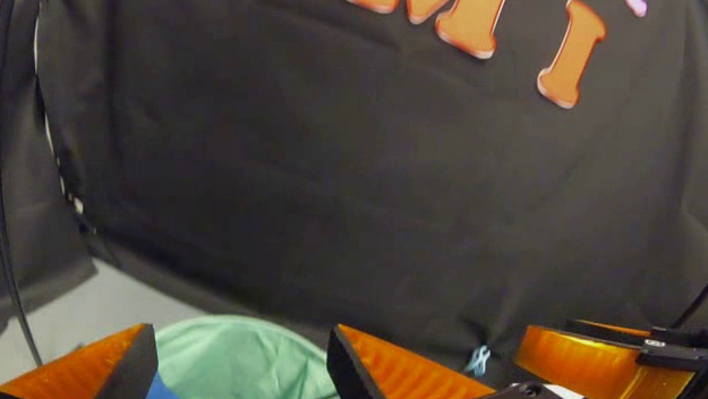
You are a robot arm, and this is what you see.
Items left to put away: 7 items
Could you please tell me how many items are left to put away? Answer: There are 7 items left to put away.
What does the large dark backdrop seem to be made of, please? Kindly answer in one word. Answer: Fabric
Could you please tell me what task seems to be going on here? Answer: The task isn't clear from this photo, as it mostly shows a dark backdrop with the gripper near a green item below.
How far away from the viewer does the pale green laundry hamper at <266, 367> sit, in centimetres? Roughly is fine. Format: JSON Answer: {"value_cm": 57}
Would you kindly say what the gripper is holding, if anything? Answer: The gripper doesn't appear to be holding anything between its orange fingers.
